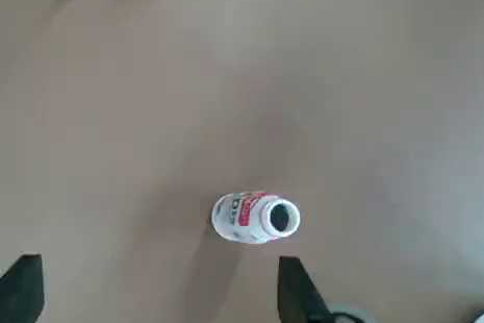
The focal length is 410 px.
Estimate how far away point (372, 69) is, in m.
0.69
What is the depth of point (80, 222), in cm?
56.6
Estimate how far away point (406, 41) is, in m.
0.71
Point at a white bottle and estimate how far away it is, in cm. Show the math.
Location: (244, 217)
Endpoints: (256, 192), (256, 243)
Apparent span = 243 - 192 = 51 px
Real span ≈ 5.7 cm
Depth = focal length * real span / apparent span = 410 * 5.7 / 51 = 45.8 cm
